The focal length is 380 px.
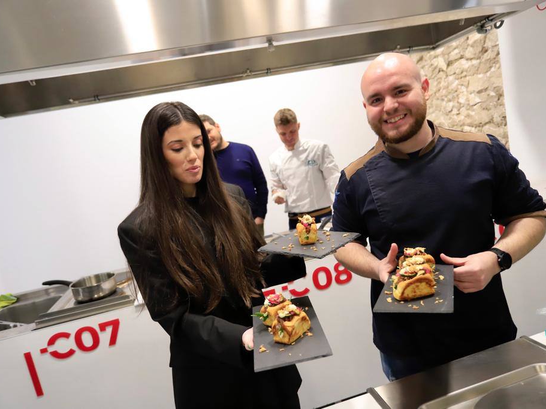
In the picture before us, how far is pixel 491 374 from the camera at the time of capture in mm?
1098

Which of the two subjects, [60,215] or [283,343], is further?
[60,215]

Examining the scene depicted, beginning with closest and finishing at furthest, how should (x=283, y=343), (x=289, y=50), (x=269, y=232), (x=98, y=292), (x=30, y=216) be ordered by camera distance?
(x=283, y=343) → (x=98, y=292) → (x=289, y=50) → (x=30, y=216) → (x=269, y=232)

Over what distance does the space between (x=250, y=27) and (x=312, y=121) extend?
11.5 feet

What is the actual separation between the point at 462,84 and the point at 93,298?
431 centimetres

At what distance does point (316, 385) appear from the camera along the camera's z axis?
2702mm

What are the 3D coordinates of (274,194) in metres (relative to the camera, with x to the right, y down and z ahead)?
(0.01, -0.11, 4.22)

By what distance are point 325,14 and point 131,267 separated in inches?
56.2

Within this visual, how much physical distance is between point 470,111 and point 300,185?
2115mm

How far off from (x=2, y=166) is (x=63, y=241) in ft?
3.48

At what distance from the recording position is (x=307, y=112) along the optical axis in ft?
16.9

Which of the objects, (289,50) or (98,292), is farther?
(289,50)

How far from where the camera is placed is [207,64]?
284 cm

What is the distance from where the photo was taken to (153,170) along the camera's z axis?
132cm

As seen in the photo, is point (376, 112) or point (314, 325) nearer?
point (314, 325)

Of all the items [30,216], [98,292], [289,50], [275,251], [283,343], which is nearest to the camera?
[283,343]

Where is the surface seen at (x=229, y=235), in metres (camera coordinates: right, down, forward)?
(-0.16, 0.12, 1.43)

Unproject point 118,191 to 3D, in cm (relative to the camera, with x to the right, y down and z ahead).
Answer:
(-189, -15, 464)

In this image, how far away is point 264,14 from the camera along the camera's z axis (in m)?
1.76

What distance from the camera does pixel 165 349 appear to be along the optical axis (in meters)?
2.45

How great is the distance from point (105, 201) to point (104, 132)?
2.75 feet

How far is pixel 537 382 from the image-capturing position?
106 centimetres

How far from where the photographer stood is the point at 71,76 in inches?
106
